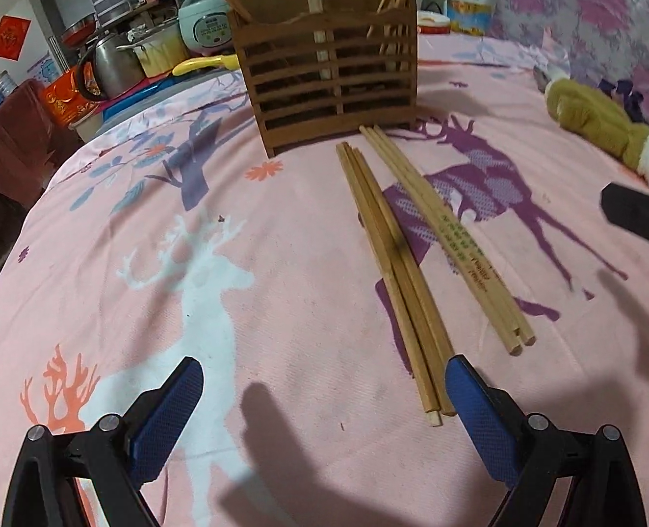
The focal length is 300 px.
the chopsticks at [395, 275]/the pot at [111, 59] farther from lens: The pot.
the spot at [272, 501] distance from lens: 0.09 metres.
far object the spot at [497, 143] vs the spot at [217, 328]: The spot at [497, 143].
